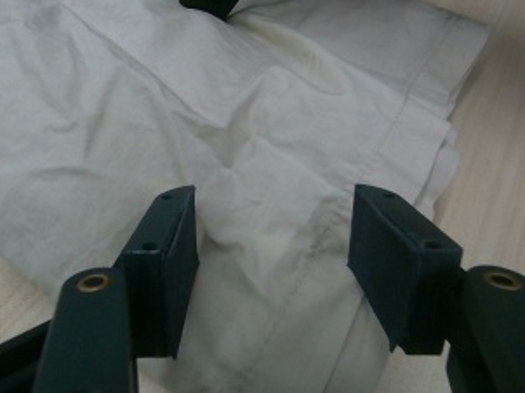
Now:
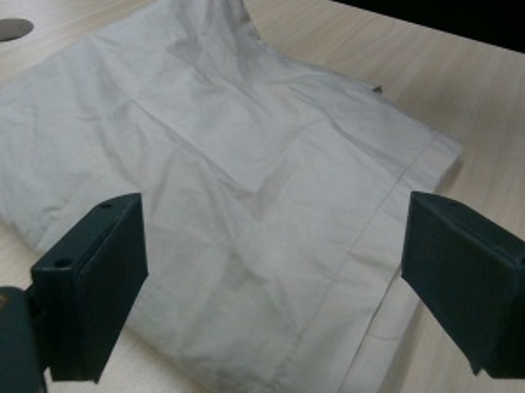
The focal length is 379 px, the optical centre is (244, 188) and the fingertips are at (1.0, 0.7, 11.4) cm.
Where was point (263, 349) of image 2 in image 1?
[232, 328]
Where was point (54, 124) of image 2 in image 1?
out of view
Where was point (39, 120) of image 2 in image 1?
out of view
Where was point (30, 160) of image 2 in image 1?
out of view
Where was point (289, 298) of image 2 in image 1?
[264, 266]
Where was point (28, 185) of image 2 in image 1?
out of view
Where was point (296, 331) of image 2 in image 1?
[274, 305]
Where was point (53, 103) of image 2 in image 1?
out of view
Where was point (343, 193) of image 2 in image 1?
[335, 128]
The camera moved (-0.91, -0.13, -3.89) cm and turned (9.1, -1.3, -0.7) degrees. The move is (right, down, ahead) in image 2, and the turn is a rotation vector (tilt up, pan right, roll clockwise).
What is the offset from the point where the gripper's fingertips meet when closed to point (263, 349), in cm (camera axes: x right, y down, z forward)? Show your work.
Match in image 1: (232, 328)
Lens distortion: small
Corrected for the turn = (232, 328) rotated by (-9.1, 1.3, 0.7) degrees = (238, 401)
Disparity in y = 401 - 349 = 52 px
Pixels from centre = 401 - 188 = 213 px
Depth = (focal length · move down - pixels from centre · move ahead) / disparity = (379 · (-0.13) - 213 · (-3.89)) / 52 = (-49.27 - (-828.57)) / 52 = 779.3 / 52 = 15.0 cm
Right of the camera = (x - centre x) · depth / focal length = (263 - 244) · 15.0 / 379 = 0.8 cm
Down from the camera = (y - centre y) · depth / focal length = (349 - 188) · 15.0 / 379 = 6.4 cm
Offset = (right, down, depth) - fingertips = (0.8, 6.4, 15.0) - (1.0, 0.7, 11.4) = (-0.2, 5.7, 3.6) cm
Is that point where the fingertips would close? no
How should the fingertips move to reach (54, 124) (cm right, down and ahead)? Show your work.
Match in image 1: out of view, so can't triangulate
Depth by eye ≈ 19.4 cm
Right of the camera = (x - centre x) · depth / focal length = (54 - 244) · 19.4 / 379 = -9.7 cm
Down from the camera = (y - centre y) · depth / focal length = (124 - 188) · 19.4 / 379 = -3.3 cm
Offset = (right, down, depth) - fingertips = (-9.7, -3.3, 19.4) - (1.0, 0.7, 11.4) = (-10.7, -4.0, 8.0) cm
Is that point where the fingertips would close? no
